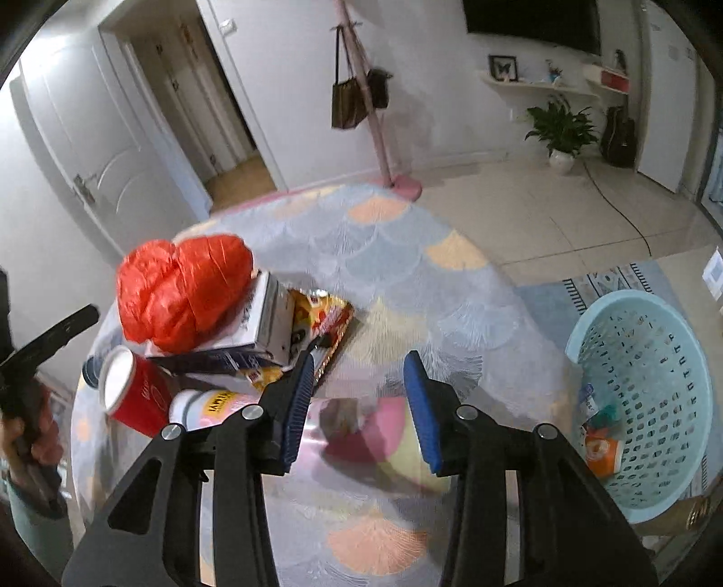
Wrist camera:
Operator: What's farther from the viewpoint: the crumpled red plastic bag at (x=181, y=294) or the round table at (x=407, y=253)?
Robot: the round table
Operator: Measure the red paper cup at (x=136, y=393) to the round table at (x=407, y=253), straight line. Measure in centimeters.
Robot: about 22.8 cm
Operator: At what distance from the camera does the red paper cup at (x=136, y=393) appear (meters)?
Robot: about 0.127 m
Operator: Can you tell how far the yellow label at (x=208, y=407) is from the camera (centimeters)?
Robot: about 13.2 cm
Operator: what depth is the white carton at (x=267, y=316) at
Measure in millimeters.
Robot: about 169 mm
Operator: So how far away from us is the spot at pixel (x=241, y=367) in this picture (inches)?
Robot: about 7.2 in
